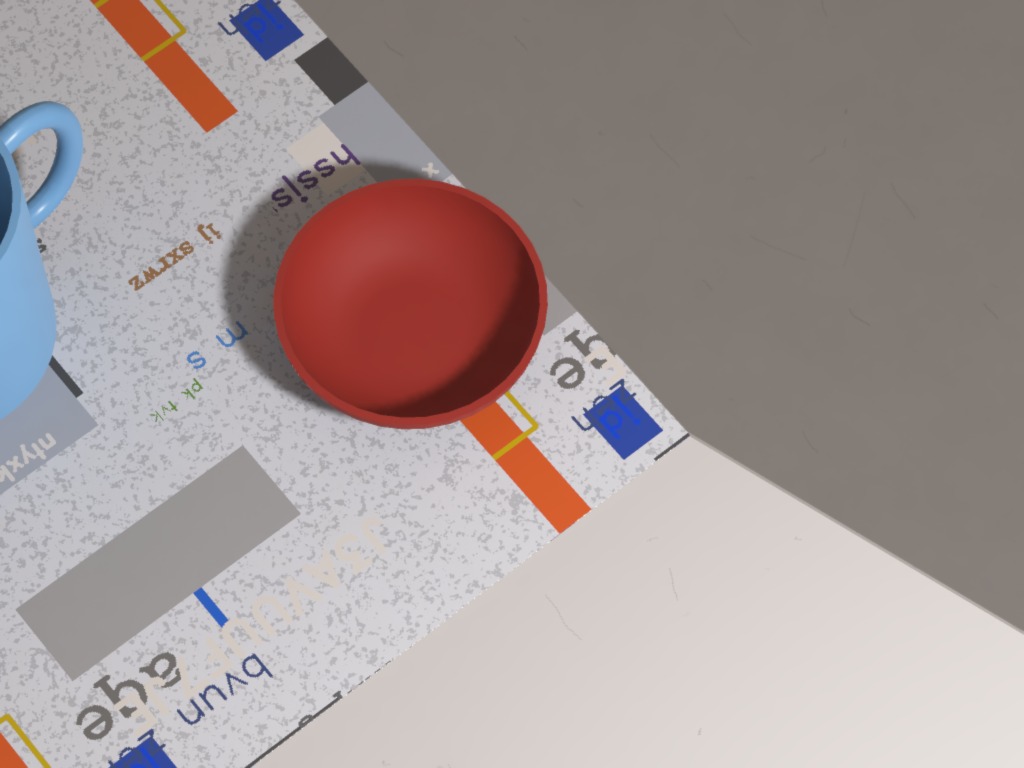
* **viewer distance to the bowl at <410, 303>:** 1.26 m
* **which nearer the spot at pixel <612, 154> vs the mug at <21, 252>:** the mug at <21, 252>
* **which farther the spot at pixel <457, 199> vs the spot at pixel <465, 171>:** the spot at pixel <465, 171>
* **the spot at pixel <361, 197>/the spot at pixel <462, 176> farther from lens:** the spot at pixel <462, 176>
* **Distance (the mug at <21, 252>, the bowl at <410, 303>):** 0.16 m
